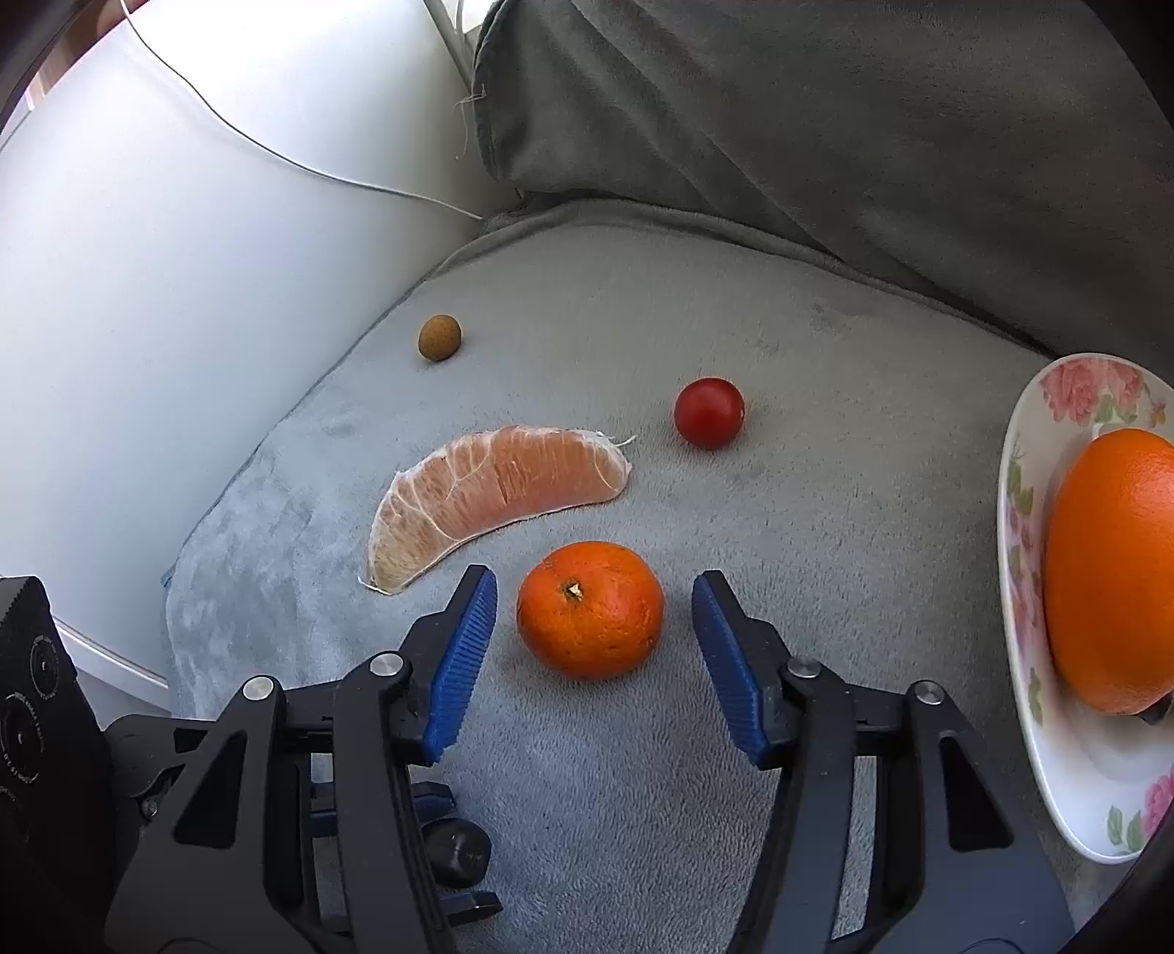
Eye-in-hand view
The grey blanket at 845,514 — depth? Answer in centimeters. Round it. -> ~13 cm
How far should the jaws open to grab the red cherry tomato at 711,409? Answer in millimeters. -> ~25 mm
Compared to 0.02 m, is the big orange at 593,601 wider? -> yes
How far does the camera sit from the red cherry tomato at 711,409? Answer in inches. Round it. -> ~6 in
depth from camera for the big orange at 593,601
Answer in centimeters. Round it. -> ~11 cm
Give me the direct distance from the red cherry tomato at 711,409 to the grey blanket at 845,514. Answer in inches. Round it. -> ~2 in
